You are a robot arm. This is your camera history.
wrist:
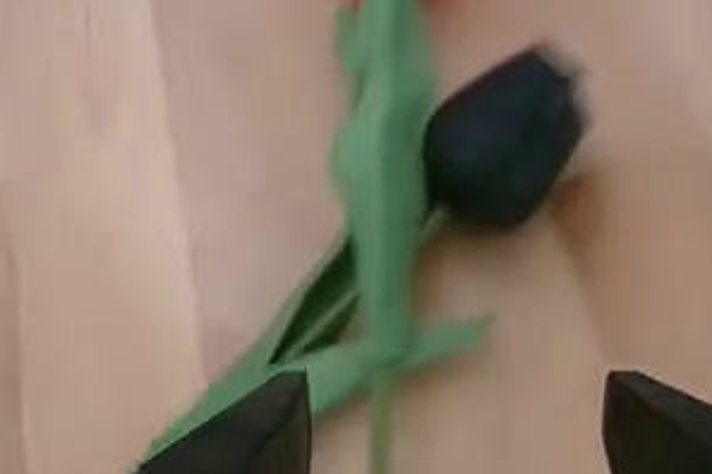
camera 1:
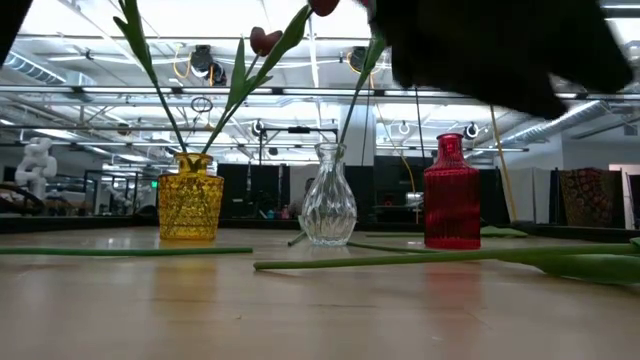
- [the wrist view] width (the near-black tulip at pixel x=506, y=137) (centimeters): 3.2
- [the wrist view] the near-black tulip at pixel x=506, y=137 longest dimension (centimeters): 4.5
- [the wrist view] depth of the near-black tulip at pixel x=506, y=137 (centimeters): 17.7
